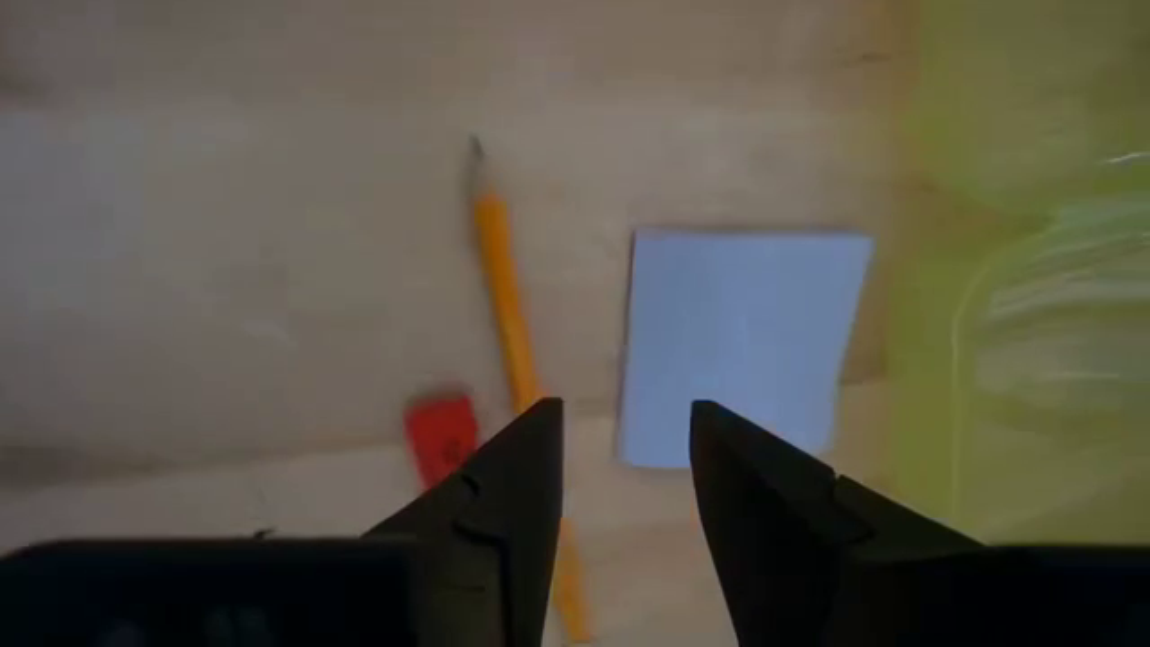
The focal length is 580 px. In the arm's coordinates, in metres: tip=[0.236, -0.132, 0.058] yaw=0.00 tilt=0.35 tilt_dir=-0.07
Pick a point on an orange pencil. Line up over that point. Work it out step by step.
Orange pencil: pixel (513, 333)
Where the gripper would land: (537, 318)
Offset right in the image ≈ -0.008 m
Offset up in the image ≈ -0.003 m
Image right, in the arm's axes = (cos(yaw), sin(yaw)) = (cos(0.00), sin(0.00)) = (1.000, 0.000)
Image up, in the arm's axes = (-sin(yaw), cos(yaw)) = (0.000, 1.000)
Move = offset right * image right + offset up * image up = -0.008 * (1.000, 0.000) + (-0.003) * (0.000, 1.000) = (-0.008, -0.003) m
New position = tip + move = (0.236, -0.132) + (-0.008, -0.003) = (0.228, -0.135) m
Length of the move = sqrt((-0.008)^2 + (-0.003)^2) = 0.009 m
Lined up before moving (within 0.02 m)? 0.009 < 0.02, so yes
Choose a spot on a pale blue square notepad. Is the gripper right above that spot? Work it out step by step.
Pale blue square notepad: pixel (741, 338)
Where the gripper would land: (537, 318)
Offset right in the image ≈ 0.065 m
Offset up in the image ≈ -0.013 m
Image right, in the arm's axes = (cos(yaw), sin(yaw)) = (cos(0.00), sin(0.00)) = (1.000, 0.000)
Image up, in the arm's axes = (-sin(yaw), cos(yaw)) = (0.000, 1.000)
Move = offset right * image right + offset up * image up = 0.065 * (1.000, 0.000) + (-0.013) * (0.000, 1.000) = (0.065, -0.013) m
New position = tip + move = (0.236, -0.132) + (0.065, -0.013) = (0.301, -0.145) m
Length of the move = sqrt(0.065^2 + (-0.013)^2) = 0.066 m
Lined up (within 0.02 m)? 0.066 >= 0.02, so no
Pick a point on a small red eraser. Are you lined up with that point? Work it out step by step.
Small red eraser: pixel (441, 441)
Where the gripper would land: (537, 318)
Offset right in the image ≈ -0.030 m
Offset up in the image ≈ -0.032 m
Image right, in the arm's axes = (cos(yaw), sin(yaw)) = (cos(0.00), sin(0.00)) = (1.000, 0.000)
Image up, in the arm's axes = (-sin(yaw), cos(yaw)) = (0.000, 1.000)
Move = offset right * image right + offset up * image up = -0.030 * (1.000, 0.000) + (-0.032) * (0.000, 1.000) = (-0.030, -0.032) m
New position = tip + move = (0.236, -0.132) + (-0.030, -0.032) = (0.206, -0.164) m
Length of the move = sqrt((-0.030)^2 + (-0.032)^2) = 0.044 m
Lined up (within 0.02 m)? 0.044 >= 0.02, so no
